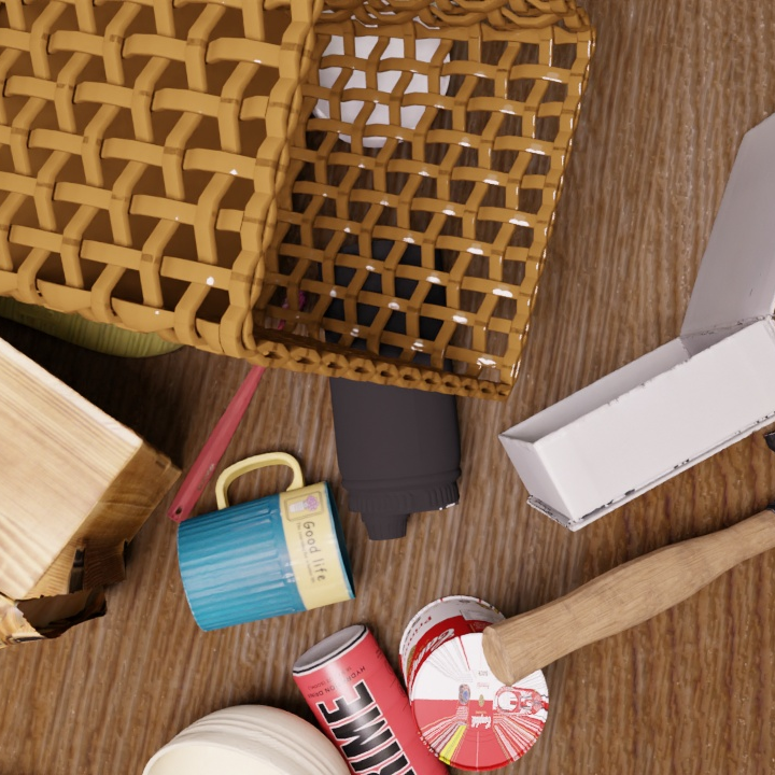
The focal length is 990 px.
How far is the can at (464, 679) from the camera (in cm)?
66.8
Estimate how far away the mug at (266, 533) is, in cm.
68.6
